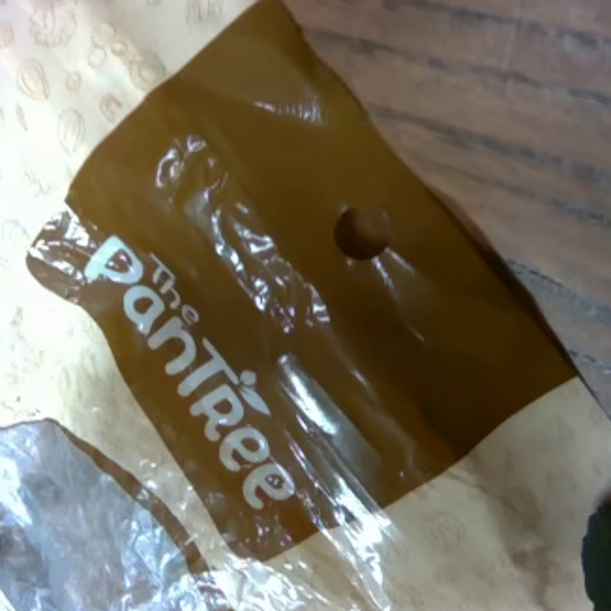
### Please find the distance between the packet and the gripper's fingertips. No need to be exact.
Approx. 0.04 meters

